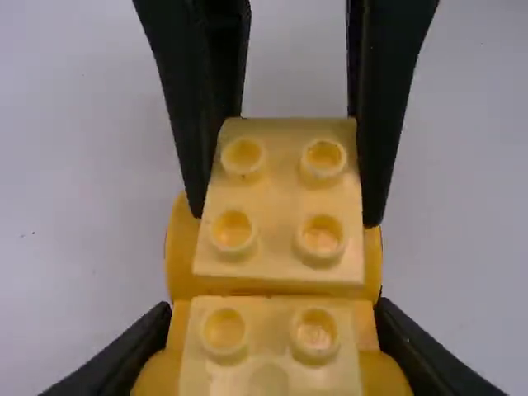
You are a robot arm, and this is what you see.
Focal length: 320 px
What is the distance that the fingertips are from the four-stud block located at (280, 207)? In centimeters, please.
approx 4.4 cm
